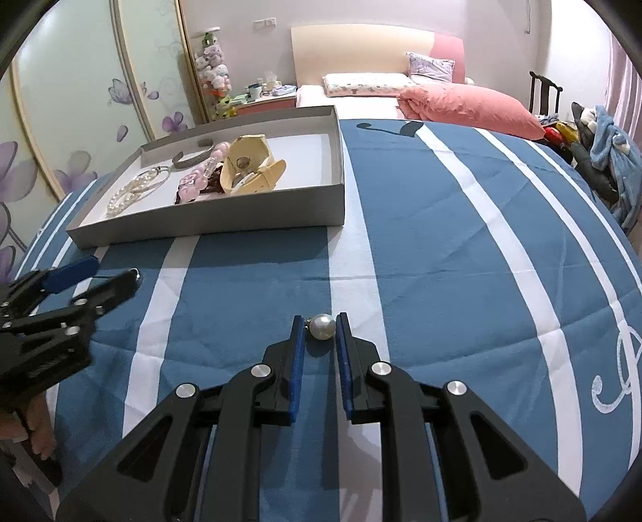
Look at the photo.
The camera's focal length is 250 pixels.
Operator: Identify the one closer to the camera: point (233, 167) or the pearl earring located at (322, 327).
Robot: The pearl earring located at (322, 327).
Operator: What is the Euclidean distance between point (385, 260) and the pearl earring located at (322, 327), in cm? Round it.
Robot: 6 centimetres.
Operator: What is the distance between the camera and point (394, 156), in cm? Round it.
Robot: 24 centimetres.
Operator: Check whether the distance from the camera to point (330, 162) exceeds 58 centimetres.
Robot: No.
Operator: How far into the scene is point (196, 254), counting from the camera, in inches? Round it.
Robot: 7 inches.
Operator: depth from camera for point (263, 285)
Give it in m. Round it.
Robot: 0.15 metres.
